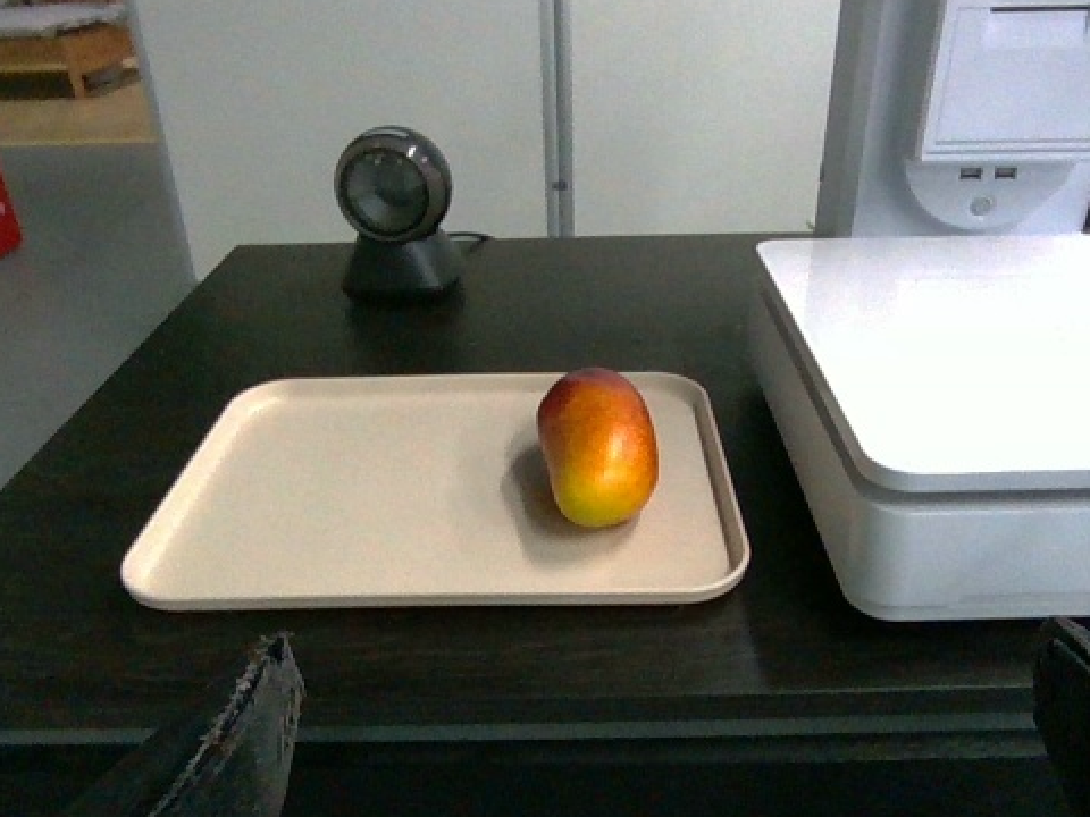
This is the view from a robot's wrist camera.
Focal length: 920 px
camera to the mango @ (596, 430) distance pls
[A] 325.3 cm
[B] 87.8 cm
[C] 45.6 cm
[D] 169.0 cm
[C] 45.6 cm

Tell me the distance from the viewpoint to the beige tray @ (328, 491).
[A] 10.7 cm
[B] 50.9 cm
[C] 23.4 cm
[B] 50.9 cm

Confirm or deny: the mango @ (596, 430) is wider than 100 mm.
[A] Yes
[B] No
[B] No

